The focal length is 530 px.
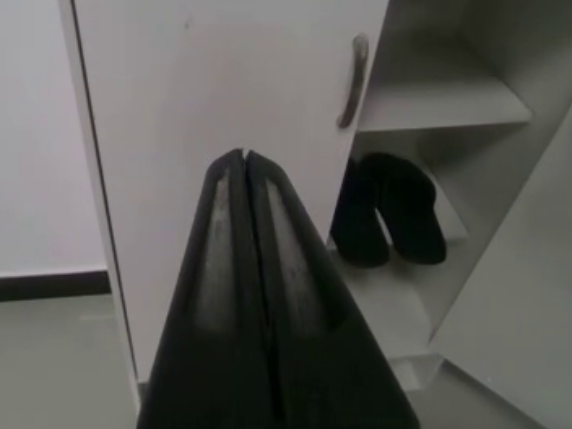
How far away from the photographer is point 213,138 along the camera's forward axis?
50.0 centimetres

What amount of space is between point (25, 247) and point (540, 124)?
2.832 feet

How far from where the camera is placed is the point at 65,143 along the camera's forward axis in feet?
2.65

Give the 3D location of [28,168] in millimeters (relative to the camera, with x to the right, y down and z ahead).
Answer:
(-428, -77, 825)

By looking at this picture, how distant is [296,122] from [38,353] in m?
0.78

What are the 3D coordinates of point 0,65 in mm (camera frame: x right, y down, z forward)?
(-402, -210, 687)

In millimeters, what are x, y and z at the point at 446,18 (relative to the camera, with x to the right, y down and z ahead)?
(231, -289, 811)

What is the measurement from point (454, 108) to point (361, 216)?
22.7cm

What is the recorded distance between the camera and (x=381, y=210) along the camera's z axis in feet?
2.81

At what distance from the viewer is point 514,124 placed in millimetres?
720

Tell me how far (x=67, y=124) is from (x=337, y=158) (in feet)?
1.48

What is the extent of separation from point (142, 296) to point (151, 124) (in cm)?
27.3

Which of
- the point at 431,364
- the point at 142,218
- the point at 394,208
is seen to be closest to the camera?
the point at 142,218

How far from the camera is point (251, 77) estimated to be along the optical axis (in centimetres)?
46.1

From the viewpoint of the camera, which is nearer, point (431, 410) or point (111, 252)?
point (111, 252)

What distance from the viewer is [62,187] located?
0.87 meters

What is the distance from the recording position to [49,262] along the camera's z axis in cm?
100.2

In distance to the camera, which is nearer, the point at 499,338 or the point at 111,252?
the point at 111,252

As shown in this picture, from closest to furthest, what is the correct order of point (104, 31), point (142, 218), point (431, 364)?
point (104, 31)
point (142, 218)
point (431, 364)

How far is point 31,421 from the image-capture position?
91.9 centimetres

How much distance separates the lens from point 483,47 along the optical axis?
2.523 ft

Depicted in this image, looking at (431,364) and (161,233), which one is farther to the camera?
(431,364)

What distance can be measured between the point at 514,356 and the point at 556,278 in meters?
0.18
